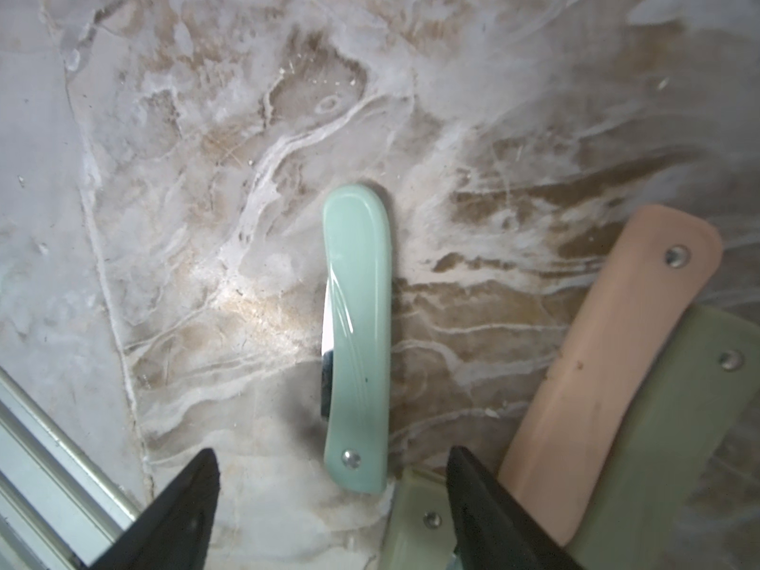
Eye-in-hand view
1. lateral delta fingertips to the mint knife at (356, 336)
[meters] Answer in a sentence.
Laterally, the mint knife at (356, 336) lies away from the gripper tips by 0.007m to the right.
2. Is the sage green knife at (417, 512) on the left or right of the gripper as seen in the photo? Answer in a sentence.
Compared with the jaws, the sage green knife at (417, 512) is off to the right.
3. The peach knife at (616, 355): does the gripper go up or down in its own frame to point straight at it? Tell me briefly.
The gripper should go up.
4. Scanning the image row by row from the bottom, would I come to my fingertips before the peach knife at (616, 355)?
Yes.
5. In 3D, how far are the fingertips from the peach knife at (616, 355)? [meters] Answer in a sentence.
Right now, the peach knife at (616, 355) is 0.086m from the gripper tips.
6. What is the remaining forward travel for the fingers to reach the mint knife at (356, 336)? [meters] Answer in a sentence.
For the fingertips to be even with the mint knife at (356, 336), the arm must advance 0.025m.
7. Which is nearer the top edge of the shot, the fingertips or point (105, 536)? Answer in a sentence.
The fingertips are closer to the top edge than point (105, 536).
